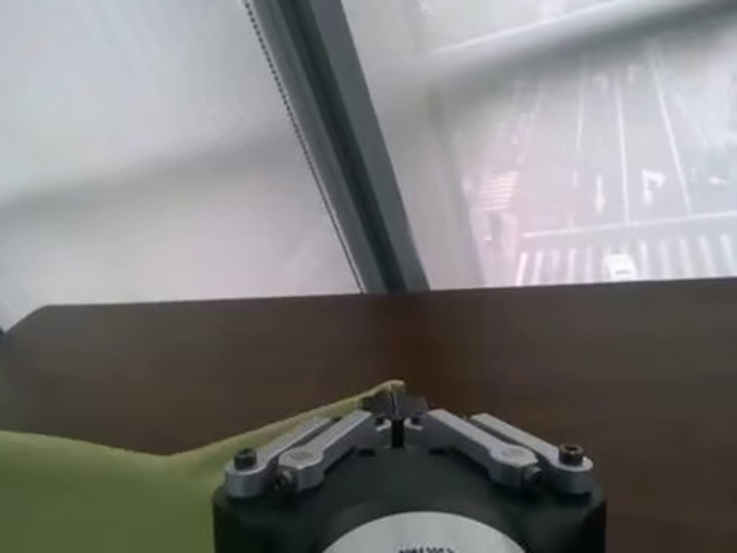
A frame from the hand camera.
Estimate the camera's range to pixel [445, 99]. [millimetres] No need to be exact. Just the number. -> 594
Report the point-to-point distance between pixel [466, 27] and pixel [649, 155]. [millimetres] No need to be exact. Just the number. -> 248
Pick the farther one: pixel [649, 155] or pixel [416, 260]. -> pixel [416, 260]
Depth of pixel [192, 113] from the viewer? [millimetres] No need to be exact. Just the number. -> 690
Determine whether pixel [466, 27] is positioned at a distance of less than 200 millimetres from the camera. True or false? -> false
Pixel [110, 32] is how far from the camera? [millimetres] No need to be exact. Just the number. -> 656
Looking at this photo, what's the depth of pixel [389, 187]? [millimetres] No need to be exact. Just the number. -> 666
